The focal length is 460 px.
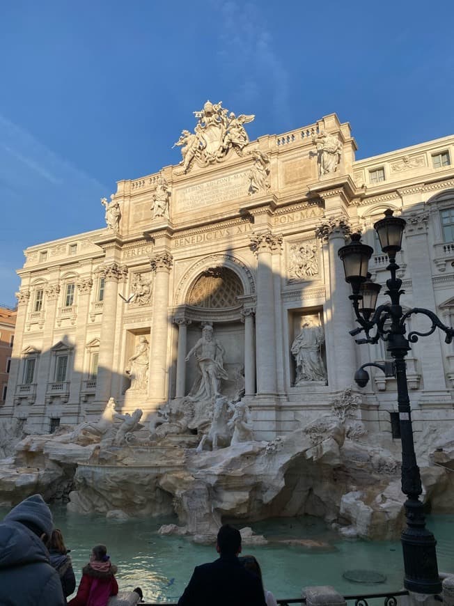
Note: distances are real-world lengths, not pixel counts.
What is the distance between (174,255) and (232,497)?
13295mm

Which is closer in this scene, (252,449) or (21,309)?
(252,449)

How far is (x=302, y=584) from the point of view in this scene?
7.55 meters

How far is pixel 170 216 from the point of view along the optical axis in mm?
22922

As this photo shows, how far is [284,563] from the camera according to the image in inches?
342

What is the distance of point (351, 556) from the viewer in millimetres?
9094

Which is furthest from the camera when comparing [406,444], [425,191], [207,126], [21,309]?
[21,309]

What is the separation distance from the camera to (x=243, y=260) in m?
20.4

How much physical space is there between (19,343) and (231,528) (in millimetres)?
27194

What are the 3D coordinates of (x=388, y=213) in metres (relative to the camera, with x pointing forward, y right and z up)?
(6.96, 2.46, 1.37)

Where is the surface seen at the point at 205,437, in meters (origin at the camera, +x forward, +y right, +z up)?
(14.71, -0.69, -4.33)

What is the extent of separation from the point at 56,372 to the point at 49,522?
24747 mm

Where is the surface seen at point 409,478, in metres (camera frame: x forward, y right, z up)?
(5.69, 2.28, -2.19)

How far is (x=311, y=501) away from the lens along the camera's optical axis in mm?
13117

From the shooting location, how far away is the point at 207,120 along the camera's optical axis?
75.5 feet

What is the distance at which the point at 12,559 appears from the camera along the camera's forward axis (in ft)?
6.41

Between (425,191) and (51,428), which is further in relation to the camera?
(51,428)

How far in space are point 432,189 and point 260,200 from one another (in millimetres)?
6899

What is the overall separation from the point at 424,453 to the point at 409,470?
9.56 meters

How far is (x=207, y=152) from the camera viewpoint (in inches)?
898

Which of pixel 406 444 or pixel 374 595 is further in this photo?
pixel 406 444

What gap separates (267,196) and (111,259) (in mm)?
9078

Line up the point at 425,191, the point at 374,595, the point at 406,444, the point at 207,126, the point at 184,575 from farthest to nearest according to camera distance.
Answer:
the point at 207,126
the point at 425,191
the point at 184,575
the point at 406,444
the point at 374,595
